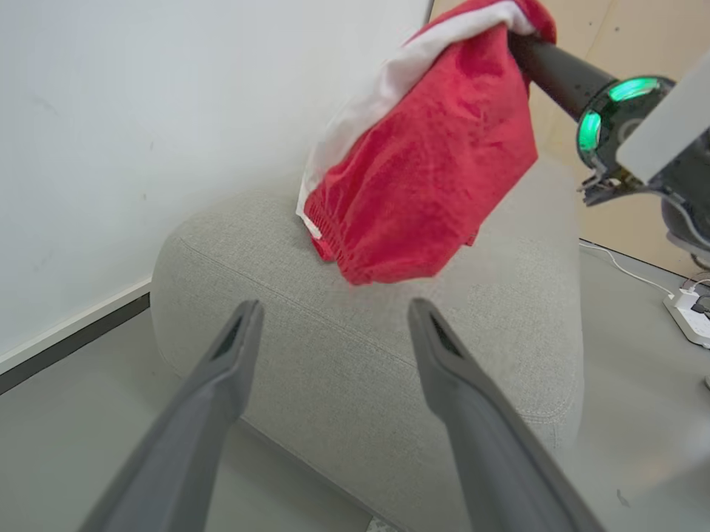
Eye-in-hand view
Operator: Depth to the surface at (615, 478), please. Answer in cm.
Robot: It's 65.7 cm away.
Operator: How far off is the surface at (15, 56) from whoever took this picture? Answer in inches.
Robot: Close to 16.0 in.
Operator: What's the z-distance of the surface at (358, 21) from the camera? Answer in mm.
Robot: That's 1050 mm.
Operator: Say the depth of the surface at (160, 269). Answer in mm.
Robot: Approximately 468 mm.
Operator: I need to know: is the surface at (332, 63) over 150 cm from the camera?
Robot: No
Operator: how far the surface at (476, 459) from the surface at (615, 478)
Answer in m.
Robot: ~0.828 m
